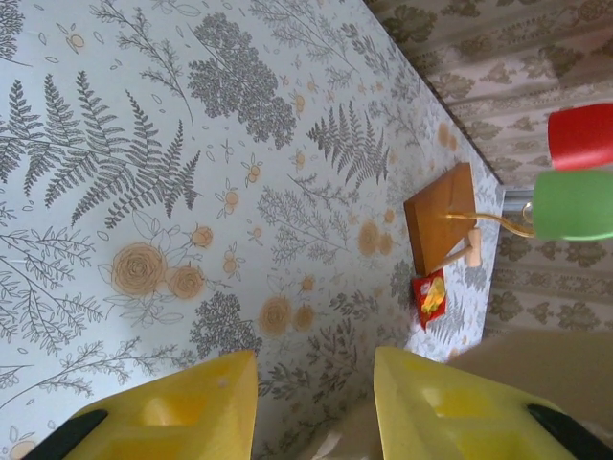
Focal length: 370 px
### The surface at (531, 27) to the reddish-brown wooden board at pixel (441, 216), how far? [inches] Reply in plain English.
10.8 in

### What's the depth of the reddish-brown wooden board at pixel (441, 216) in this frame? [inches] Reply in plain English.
I'd say 23.4 in.

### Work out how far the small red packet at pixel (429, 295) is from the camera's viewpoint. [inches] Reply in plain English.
Maybe 23.0 in.

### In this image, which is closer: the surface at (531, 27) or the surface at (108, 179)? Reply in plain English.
Closer: the surface at (108, 179)

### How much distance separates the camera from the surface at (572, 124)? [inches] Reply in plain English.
About 18.2 in.

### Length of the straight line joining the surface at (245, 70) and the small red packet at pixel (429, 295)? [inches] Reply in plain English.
It's about 16.8 in.

